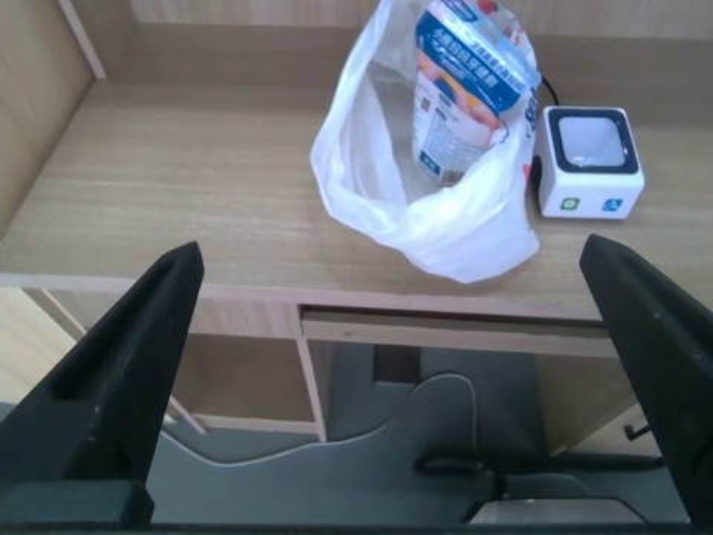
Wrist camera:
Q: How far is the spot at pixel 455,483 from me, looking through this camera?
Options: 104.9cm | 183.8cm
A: 104.9cm
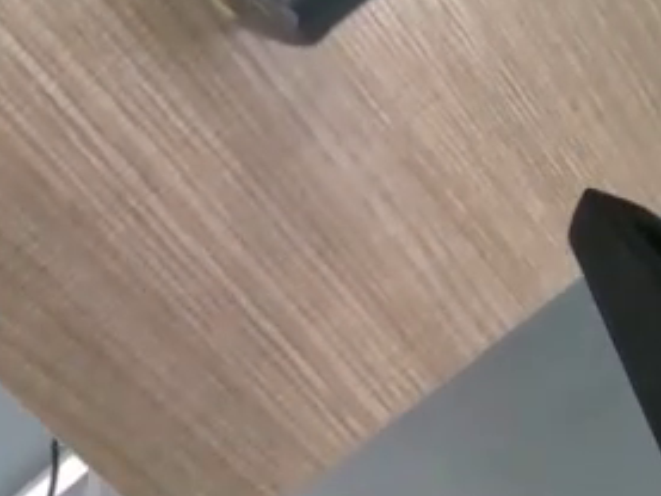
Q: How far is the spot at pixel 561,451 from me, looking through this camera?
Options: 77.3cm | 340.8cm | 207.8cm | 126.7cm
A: 126.7cm
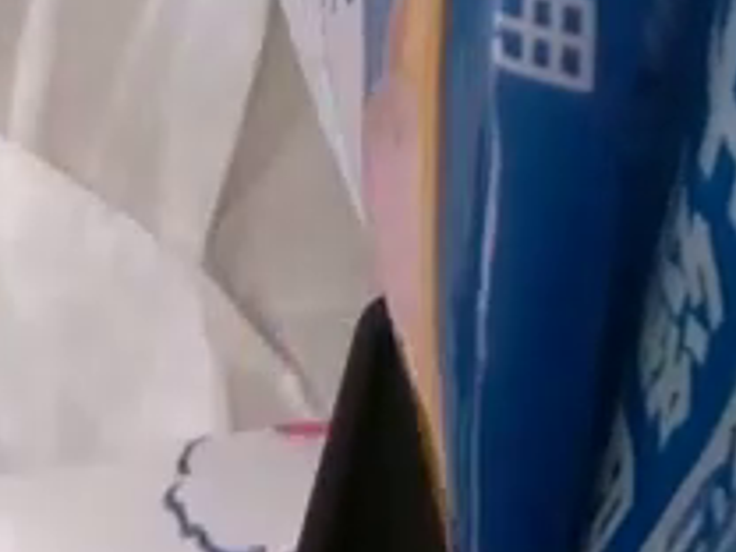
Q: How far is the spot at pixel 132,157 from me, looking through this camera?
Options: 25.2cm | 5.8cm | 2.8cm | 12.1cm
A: 25.2cm
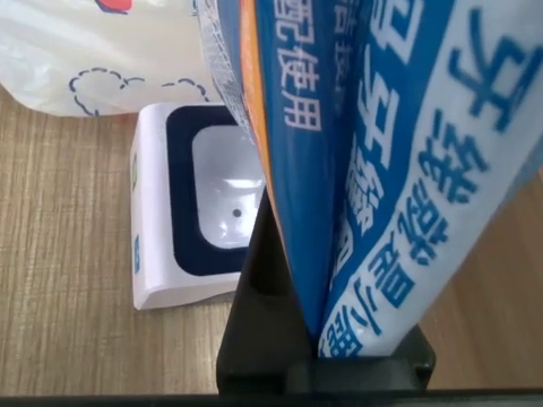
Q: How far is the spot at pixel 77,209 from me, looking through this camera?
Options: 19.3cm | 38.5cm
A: 19.3cm
